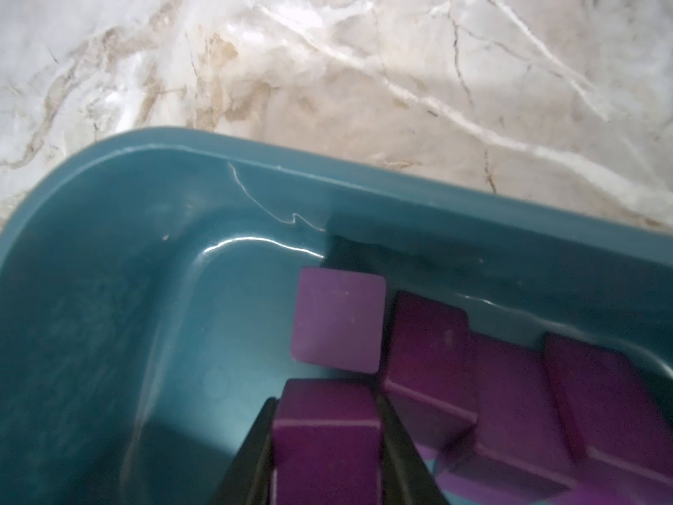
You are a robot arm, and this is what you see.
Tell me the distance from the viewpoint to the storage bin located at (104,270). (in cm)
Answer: It's about 9.8cm away.
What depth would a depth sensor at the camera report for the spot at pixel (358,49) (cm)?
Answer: Close to 13.7cm.
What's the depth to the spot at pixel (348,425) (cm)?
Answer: That's 7.3cm.
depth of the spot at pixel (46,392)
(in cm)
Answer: Roughly 8.9cm.
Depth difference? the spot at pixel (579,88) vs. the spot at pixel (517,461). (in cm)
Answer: Around 3.9cm deeper.
